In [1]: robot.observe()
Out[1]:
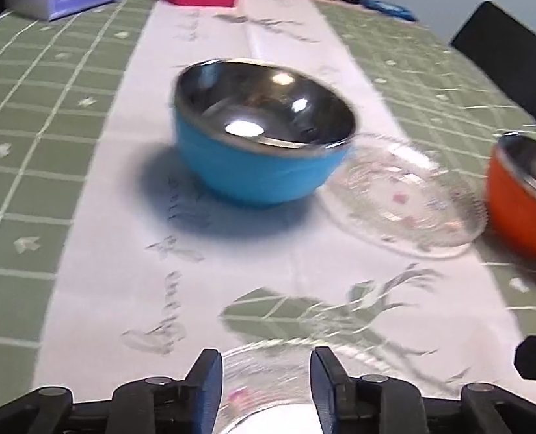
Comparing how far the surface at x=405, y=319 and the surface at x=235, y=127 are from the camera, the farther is the surface at x=235, y=127.
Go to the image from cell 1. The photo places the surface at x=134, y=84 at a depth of 44.3 centimeters.
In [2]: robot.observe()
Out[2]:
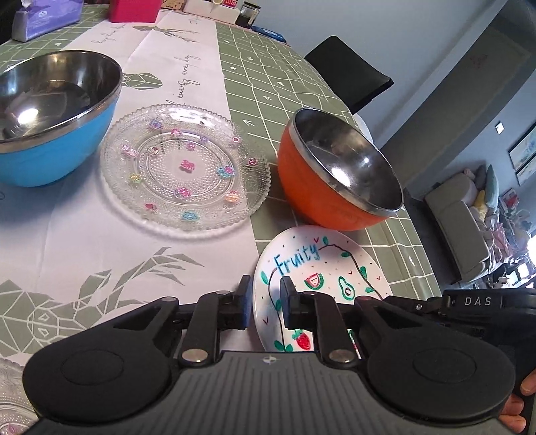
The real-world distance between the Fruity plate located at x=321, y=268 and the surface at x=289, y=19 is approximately 97.5 centimeters.
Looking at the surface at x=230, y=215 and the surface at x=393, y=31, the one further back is the surface at x=393, y=31.
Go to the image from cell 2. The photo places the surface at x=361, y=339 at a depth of 8.1 centimeters.
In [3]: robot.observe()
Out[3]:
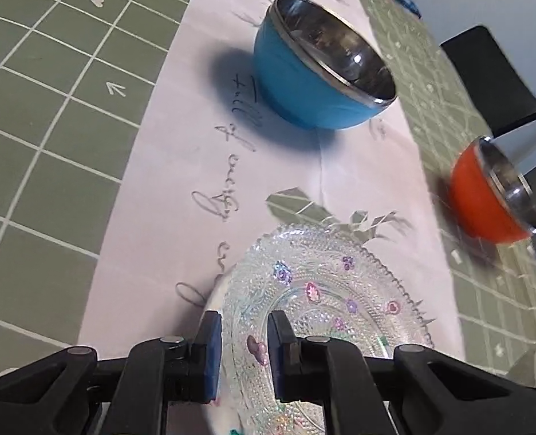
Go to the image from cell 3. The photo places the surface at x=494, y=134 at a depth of 75.4 centimeters.
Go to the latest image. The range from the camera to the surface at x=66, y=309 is 16.8 centimeters.
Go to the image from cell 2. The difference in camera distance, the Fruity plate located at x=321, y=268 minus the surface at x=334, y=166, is -4.6 centimeters.
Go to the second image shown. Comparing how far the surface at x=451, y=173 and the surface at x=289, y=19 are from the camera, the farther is the surface at x=451, y=173.
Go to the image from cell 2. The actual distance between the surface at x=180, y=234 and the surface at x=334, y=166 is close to 16.4 centimeters.
